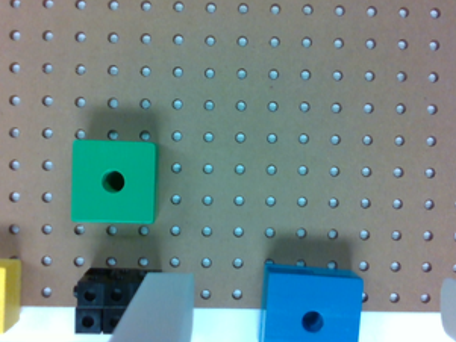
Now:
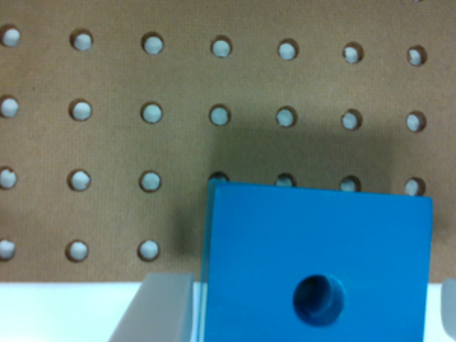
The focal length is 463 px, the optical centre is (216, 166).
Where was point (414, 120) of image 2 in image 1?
[364, 232]
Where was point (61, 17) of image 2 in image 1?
[198, 190]
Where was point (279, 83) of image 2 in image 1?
[298, 217]
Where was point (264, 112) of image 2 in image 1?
[290, 231]
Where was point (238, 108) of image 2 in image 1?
[278, 229]
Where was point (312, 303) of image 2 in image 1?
[311, 321]
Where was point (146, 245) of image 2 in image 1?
[235, 291]
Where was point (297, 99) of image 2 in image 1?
[306, 224]
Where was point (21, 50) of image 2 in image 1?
[181, 205]
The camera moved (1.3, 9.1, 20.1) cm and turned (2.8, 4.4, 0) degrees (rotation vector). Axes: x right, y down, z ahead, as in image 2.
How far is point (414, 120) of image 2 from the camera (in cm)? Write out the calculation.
In image 1: (364, 232)
Lens distortion: small
With the camera's turn undone = (364, 232) rotated by (-2.8, -4.4, 0) degrees = (327, 254)
Shift in y = 254 - 120 = 134 px
Pixels from centre = 254 - 166 = 88 px
Depth = (focal length * move down - pixels from centre * move ahead) / shift = (463 * 9.1 - 88 * 20.1) / 134 = (4213.3 - 1768.8) / 134 = 2444.5 / 134 = 18.2 cm
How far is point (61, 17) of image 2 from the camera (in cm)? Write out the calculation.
In image 1: (198, 190)
Lens distortion: small
With the camera's turn undone = (198, 190) rotated by (-2.8, -4.4, 0) degrees = (162, 213)
Shift in y = 213 - 17 = 196 px
Pixels from centre = 213 - 166 = 47 px
Depth = (focal length * move down - pixels from centre * move ahead) / shift = (463 * 9.1 - 47 * 20.1) / 196 = (4213.3 - 944.7) / 196 = 3268.6 / 196 = 16.7 cm
